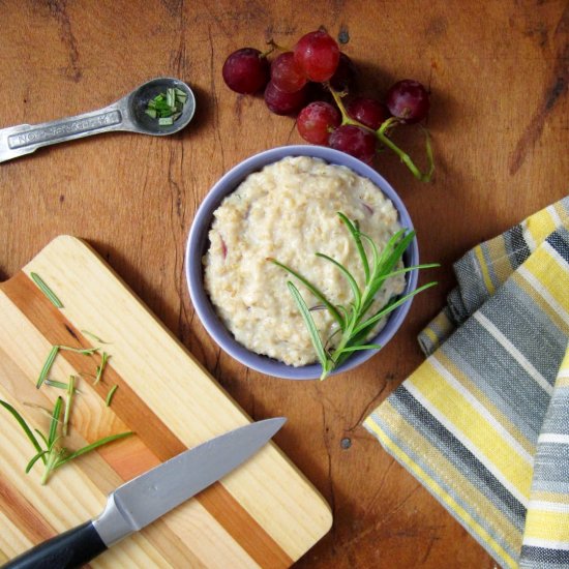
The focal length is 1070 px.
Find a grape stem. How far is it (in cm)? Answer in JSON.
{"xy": [387, 141], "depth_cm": 47.8}
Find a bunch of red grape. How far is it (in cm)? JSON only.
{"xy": [313, 93], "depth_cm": 50.1}
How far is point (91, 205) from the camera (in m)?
0.515
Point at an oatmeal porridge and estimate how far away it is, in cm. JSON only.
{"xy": [294, 241], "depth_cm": 45.5}
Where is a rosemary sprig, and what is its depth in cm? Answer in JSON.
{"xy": [362, 297], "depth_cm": 44.6}
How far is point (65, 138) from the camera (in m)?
0.511
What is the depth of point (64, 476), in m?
0.501
